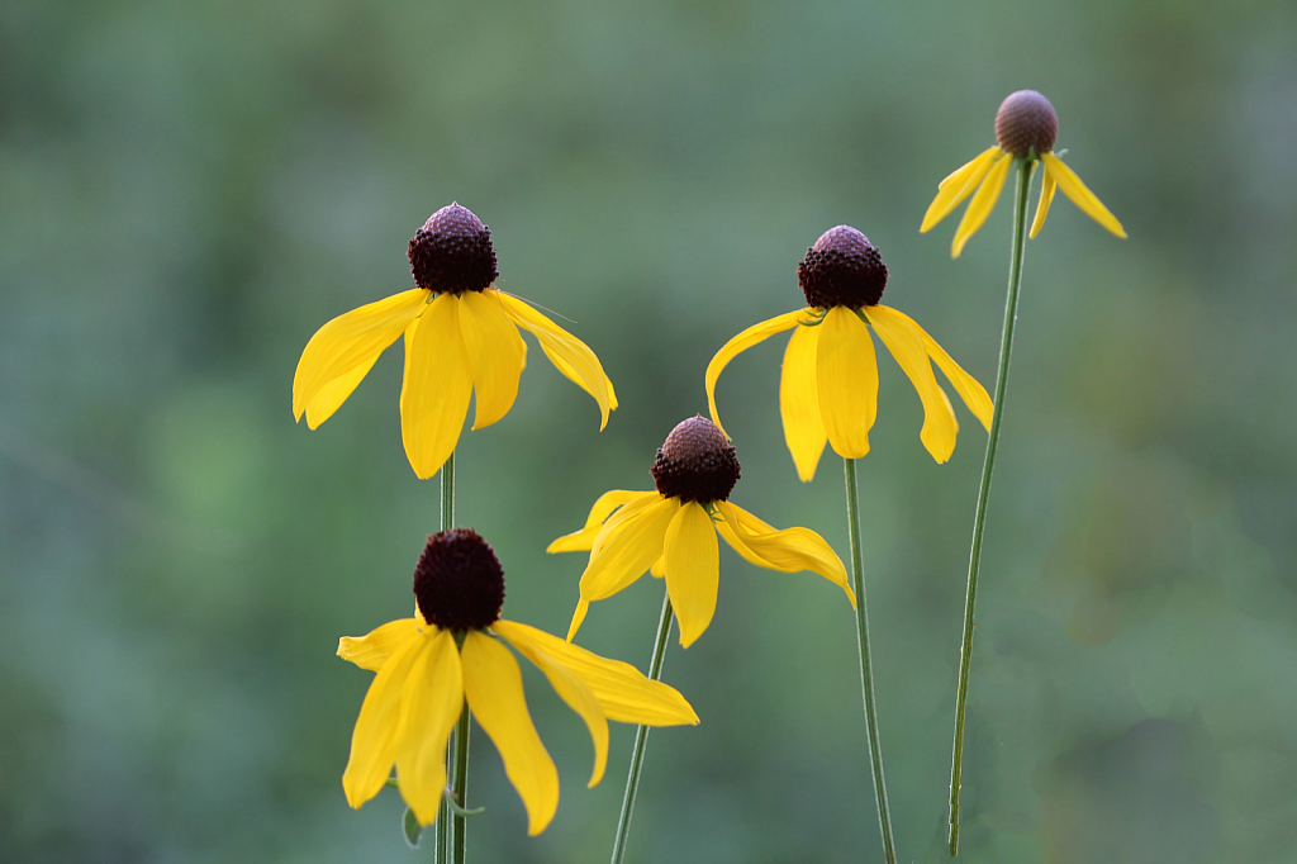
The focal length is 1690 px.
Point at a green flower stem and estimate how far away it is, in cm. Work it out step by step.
Pixel: (983, 490)
Edges: (953, 854), (1025, 158)
Span in pixels = √((1025 - 953)² + (854 - 158)²) = 700 px
Real span ≈ 13.5 cm
Depth = focal length × real span / span in pixels = 1690 × 13.5 / 700 = 32.6 cm
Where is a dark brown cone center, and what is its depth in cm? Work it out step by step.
Pixel: (460, 582)
Edges: (447, 531), (470, 630)
Span in pixels = √((470 - 447)² + (630 - 531)²) = 102 px
Real span ≈ 1.8 cm
Depth = focal length × real span / span in pixels = 1690 × 1.8 / 102 = 29.8 cm
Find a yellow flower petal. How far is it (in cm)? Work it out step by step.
Pixel: (511, 724)
Edges: (473, 631), (547, 822)
Span in pixels = √((547 - 473)² + (822 - 631)²) = 205 px
Real span ≈ 3.6 cm
Depth = focal length × real span / span in pixels = 1690 × 3.6 / 205 = 29.7 cm
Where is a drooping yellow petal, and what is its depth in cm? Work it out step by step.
Pixel: (606, 679)
Edges: (497, 622), (694, 722)
Span in pixels = √((694 - 497)² + (722 - 622)²) = 221 px
Real span ≈ 4.0 cm
Depth = focal length × real span / span in pixels = 1690 × 4.0 / 221 = 30.6 cm
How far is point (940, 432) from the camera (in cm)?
35.6
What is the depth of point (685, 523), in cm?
34.6
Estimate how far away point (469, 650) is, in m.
0.303
